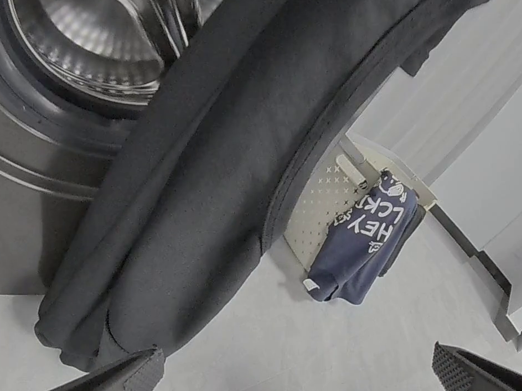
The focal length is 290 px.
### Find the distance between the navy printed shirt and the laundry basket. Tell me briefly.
It comes to 17.9 cm.

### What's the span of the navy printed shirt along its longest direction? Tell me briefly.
32.9 cm or so.

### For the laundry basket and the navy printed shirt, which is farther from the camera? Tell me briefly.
That would be the laundry basket.

